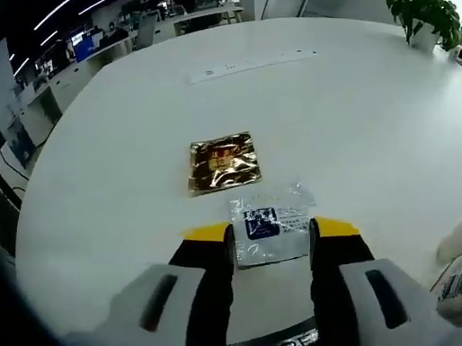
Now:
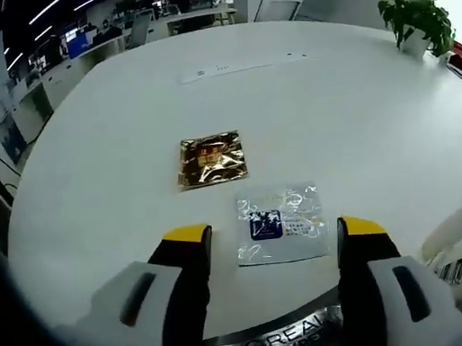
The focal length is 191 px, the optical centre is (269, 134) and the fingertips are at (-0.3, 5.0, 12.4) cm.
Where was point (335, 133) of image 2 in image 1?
[348, 132]
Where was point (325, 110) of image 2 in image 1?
[338, 108]
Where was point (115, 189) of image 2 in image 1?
[123, 193]
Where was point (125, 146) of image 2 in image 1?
[133, 149]
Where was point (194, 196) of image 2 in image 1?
[206, 201]
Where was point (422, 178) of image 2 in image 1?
[434, 177]
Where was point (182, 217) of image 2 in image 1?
[194, 220]
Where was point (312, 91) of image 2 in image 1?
[323, 88]
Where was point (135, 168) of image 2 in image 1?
[143, 172]
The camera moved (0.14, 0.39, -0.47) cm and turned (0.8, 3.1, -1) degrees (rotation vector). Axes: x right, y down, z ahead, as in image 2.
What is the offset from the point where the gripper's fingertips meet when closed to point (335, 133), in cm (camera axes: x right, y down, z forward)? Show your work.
In image 1: (348, 132)
Lens distortion: small
Corrected for the turn = (348, 132) rotated by (-0.8, -3.1, 1) degrees = (336, 136)
Disparity in y = 136 − 133 = 3 px, too small to triangulate
Depth ≈ 20.5 cm
Right of the camera ≈ 7.4 cm
Down from the camera ≈ -0.1 cm
Offset = (right, down, depth) − fingertips = (7.4, -0.1, 20.5) − (-0.3, 5.0, 12.4) = (7.7, -5.1, 8.1) cm
Would closing now pinch that exact spot? no
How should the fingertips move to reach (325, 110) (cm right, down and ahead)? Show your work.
In image 1: (338, 108)
Lens distortion: small
Corrected for the turn = (338, 108) rotated by (-0.8, -3.1, 1) degrees = (327, 112)
Disparity in x = 327 − 325 = 2 px, too small to triangulate
Depth ≈ 24.0 cm
Right of the camera ≈ 7.3 cm
Down from the camera ≈ -3.1 cm
Offset = (right, down, depth) − fingertips = (7.3, -3.1, 24.0) − (-0.3, 5.0, 12.4) = (7.6, -8.1, 11.6) cm
Would closing now pinch that exact spot? no
